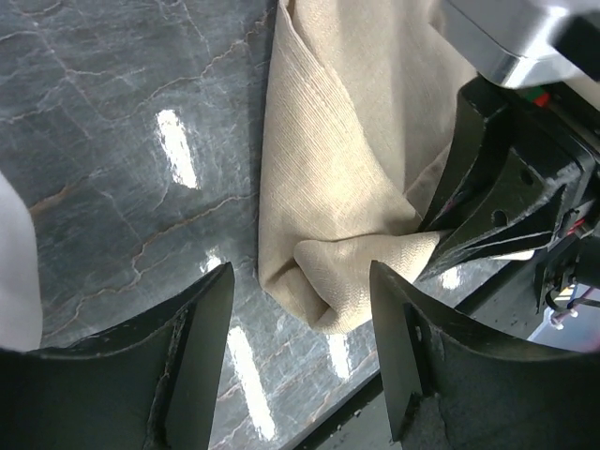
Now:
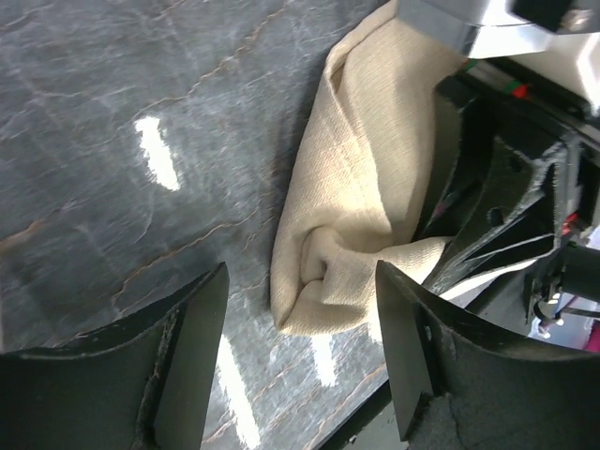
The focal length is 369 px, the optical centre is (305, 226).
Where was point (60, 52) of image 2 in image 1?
[88, 35]
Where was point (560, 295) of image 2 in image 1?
[575, 286]
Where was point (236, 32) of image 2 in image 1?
[246, 17]
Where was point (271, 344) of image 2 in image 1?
[278, 314]
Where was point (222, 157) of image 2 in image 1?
[233, 133]
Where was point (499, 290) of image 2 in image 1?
[509, 277]
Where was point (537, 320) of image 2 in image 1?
[550, 310]
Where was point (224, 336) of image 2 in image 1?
[233, 306]
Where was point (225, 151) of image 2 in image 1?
[235, 128]
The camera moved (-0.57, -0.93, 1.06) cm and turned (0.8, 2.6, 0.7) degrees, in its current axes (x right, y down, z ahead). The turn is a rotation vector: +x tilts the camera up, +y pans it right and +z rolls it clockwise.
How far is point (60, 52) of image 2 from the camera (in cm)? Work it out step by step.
Same point in image 1: (88, 35)
Lens distortion: small
Corrected for the turn = (88, 35) rotated by (-0.8, -2.6, -0.7) degrees = (64, 39)
Shift in y = 39 - 52 = -13 px
Pixels from centre = 39 - 226 = -187 px
Depth = (focal length · move down - pixels from centre · move ahead) / shift = (369 · (-0.93) - (-187) · 1.06) / (-13) = (-343.17 - (-198.22)) / (-13) = -144.95 / (-13) = 11.1 cm
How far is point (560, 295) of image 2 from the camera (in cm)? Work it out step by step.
Same point in image 1: (575, 286)
Lens distortion: small
Corrected for the turn = (575, 286) rotated by (-0.8, -2.6, -0.7) degrees = (551, 286)
Shift in x = 551 - 560 = -9 px, too small to triangulate
Depth by eye ≈ 46.0 cm
